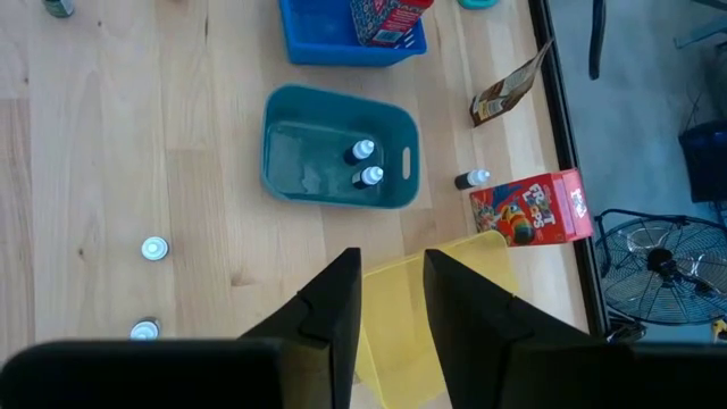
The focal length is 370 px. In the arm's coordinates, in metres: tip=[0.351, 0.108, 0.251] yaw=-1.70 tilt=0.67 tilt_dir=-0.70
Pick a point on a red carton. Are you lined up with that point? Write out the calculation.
Red carton: pixel (534, 209)
Where the gripper would land if it went straight down: (263, 270)
Gap right in the picture: about 0.262 m
Gap up in the picture: about 0.063 m
Picture right, in the arm's axes = (cos(yaw), sin(yaw)) = (cos(-1.70), sin(-1.70)) = (-0.129, -0.992)
Picture up, in the arm's axes = (-sin(yaw), cos(yaw)) = (0.992, -0.129)
Move = gap right * picture right + gap up * picture up = 0.262 * (-0.129, -0.992) + 0.063 * (0.992, -0.129) = (0.029, -0.268) m
New position = tip + move = (0.351, 0.108) + (0.029, -0.268) = (0.380, -0.160) m
Length of the move = sqrt(0.029^2 + (-0.268)^2) = 0.270 m
Lined up (within 0.02 m)? 0.270 >= 0.02, so no
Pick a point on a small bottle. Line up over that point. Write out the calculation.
Small bottle: pixel (369, 176)
Where the gripper would land if it went straight down: (263, 270)
Gap right in the picture: about 0.094 m
Gap up in the picture: about 0.093 m
Picture right, in the arm's axes = (cos(yaw), sin(yaw)) = (cos(-1.70), sin(-1.70)) = (-0.129, -0.992)
Picture up, in the arm's axes = (-sin(yaw), cos(yaw)) = (0.992, -0.129)
Move = gap right * picture right + gap up * picture up = 0.094 * (-0.129, -0.992) + 0.093 * (0.992, -0.129) = (0.080, -0.105) m
New position = tip + move = (0.351, 0.108) + (0.080, -0.105) = (0.431, 0.003) m
Length of the move = sqrt(0.080^2 + (-0.105)^2) = 0.132 m
Lined up before the move (within 0.02 m)? 0.132 >= 0.02, so no
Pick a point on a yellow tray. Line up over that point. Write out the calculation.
Yellow tray: pixel (398, 361)
Where the gripper would land if it went straight down: (263, 270)
Gap right in the picture: about 0.148 m
Gap up in the picture: about -0.097 m
Picture right, in the arm's axes = (cos(yaw), sin(yaw)) = (cos(-1.70), sin(-1.70)) = (-0.129, -0.992)
Picture up, in the arm's axes = (-sin(yaw), cos(yaw)) = (0.992, -0.129)
Move = gap right * picture right + gap up * picture up = 0.148 * (-0.129, -0.992) + (-0.097) * (0.992, -0.129) = (-0.115, -0.134) m
New position = tip + move = (0.351, 0.108) + (-0.115, -0.134) = (0.236, -0.026) m
Length of the move = sqrt((-0.115)^2 + (-0.134)^2) = 0.177 m
Lined up before the move (within 0.02 m)? 0.177 >= 0.02, so no
